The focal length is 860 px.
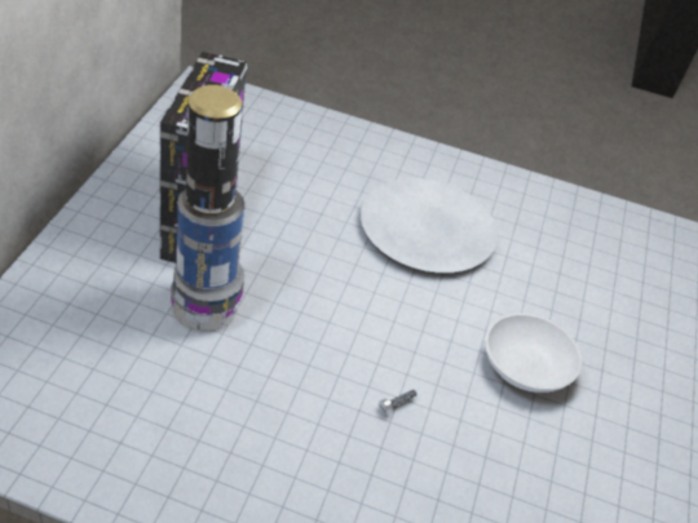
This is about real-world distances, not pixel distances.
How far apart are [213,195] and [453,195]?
47.8cm

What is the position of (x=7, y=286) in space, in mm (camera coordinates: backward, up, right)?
(-1043, -30, -424)

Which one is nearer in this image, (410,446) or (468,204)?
(410,446)

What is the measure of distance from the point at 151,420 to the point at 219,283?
0.173m

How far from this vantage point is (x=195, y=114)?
2.756ft

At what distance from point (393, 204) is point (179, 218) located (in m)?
0.403

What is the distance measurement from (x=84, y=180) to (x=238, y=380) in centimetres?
44.1

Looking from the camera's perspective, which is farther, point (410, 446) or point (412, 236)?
point (412, 236)

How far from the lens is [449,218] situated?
4.128 feet

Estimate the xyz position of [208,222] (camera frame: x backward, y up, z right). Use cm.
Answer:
(-92.1, 4.2, -15.1)

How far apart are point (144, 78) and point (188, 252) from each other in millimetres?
487

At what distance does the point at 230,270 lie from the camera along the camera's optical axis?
0.989 metres

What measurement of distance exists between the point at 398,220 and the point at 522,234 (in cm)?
18.3

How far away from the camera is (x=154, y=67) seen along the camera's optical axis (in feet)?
4.465

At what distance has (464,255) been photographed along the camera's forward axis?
1200mm

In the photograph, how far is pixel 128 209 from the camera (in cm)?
117.4

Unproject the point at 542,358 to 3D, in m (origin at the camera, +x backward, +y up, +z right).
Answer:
(-1.094, -0.122, 0.242)

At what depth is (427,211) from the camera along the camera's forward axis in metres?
1.263

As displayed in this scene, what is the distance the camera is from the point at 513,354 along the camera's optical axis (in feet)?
3.580

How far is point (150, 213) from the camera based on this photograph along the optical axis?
1.175 m
